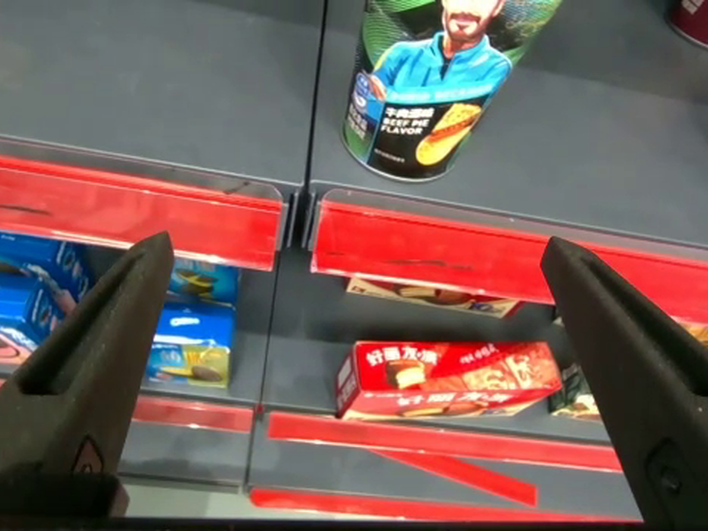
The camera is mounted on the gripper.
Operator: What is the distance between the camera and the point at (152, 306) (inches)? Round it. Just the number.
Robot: 4
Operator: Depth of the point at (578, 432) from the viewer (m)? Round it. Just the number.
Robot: 0.63
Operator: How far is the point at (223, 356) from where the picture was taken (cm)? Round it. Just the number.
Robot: 49
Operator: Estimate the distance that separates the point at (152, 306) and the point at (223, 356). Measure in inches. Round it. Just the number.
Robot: 16
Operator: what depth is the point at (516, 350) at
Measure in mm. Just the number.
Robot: 556
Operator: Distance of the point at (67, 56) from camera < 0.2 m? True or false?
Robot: False.
